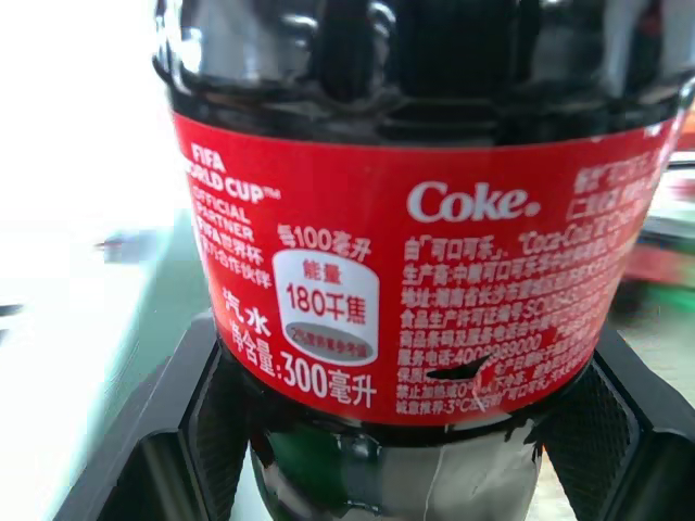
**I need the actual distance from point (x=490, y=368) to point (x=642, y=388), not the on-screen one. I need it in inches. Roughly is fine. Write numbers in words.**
one inch

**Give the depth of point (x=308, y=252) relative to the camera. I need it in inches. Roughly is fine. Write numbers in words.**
two inches

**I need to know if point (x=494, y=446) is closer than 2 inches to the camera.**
no

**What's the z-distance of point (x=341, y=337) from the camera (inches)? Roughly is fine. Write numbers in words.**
two inches

